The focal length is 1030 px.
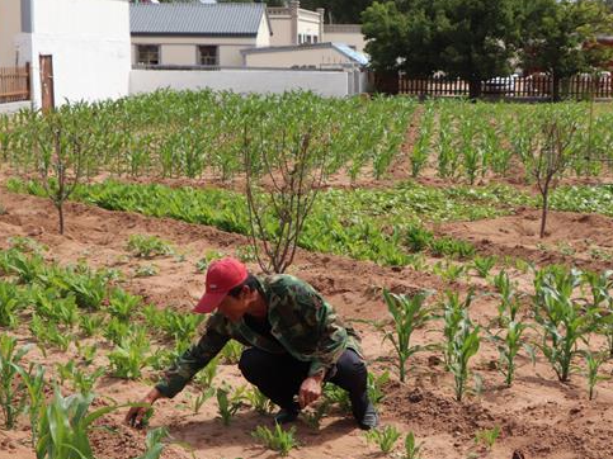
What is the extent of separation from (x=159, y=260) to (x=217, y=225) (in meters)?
1.47

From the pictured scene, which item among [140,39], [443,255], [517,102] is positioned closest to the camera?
[443,255]

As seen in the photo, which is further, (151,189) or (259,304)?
(151,189)

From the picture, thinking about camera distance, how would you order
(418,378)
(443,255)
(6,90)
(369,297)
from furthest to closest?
(6,90) > (443,255) > (369,297) > (418,378)

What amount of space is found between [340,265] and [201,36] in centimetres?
4217

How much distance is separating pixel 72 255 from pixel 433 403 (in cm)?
514

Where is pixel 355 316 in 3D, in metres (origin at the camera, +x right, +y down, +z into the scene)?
(0.39, 0.69, 8.16)

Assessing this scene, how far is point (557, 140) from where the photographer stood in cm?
1212

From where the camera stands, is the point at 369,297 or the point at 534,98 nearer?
the point at 369,297

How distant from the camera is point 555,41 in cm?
3984

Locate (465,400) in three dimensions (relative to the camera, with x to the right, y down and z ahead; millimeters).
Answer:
(984, 1059, 6352)

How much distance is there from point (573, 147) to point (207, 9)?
124ft

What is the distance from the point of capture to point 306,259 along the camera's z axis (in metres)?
10.1

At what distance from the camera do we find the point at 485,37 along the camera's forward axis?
39.2 meters

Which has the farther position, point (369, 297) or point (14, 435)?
point (369, 297)

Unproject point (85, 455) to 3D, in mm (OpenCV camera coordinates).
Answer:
(-899, 926, 4275)

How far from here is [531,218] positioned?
1259cm

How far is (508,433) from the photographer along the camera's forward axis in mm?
5772

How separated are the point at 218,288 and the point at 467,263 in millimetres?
5483

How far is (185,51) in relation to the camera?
5042 cm

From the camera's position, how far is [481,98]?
133 ft

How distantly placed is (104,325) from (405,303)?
7.87 feet

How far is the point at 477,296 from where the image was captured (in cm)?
875
